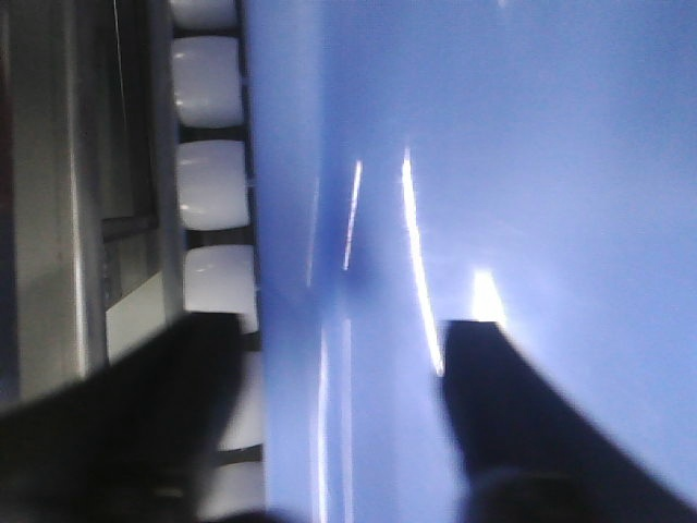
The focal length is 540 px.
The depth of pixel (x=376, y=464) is 17 centimetres.
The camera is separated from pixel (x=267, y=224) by 16 centimetres.
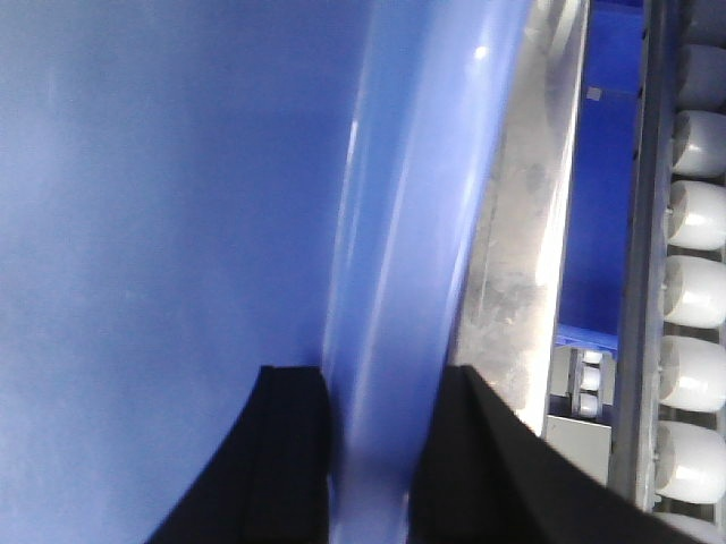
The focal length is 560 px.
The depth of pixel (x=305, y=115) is 16 centimetres.
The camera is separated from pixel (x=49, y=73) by 16 centimetres.
